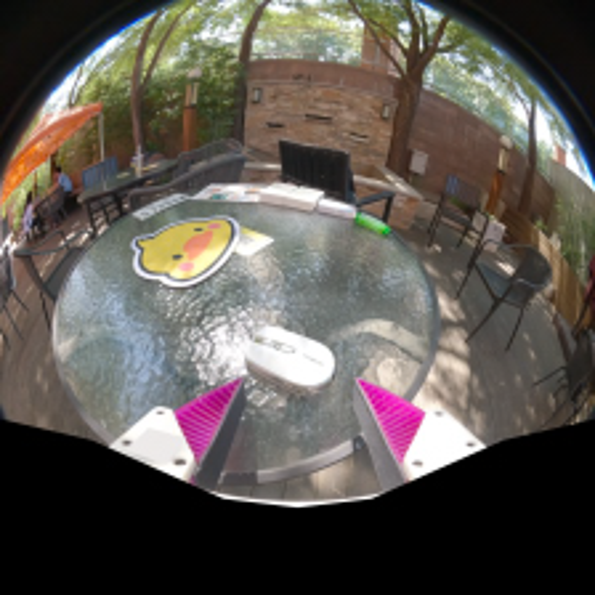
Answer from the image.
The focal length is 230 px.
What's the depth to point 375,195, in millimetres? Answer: 1155
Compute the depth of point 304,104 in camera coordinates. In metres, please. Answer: 2.924
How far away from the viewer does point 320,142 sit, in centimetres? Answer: 339.7
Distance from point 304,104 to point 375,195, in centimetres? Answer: 324.5
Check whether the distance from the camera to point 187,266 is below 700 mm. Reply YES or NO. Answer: YES
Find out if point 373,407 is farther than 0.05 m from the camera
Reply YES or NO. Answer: YES
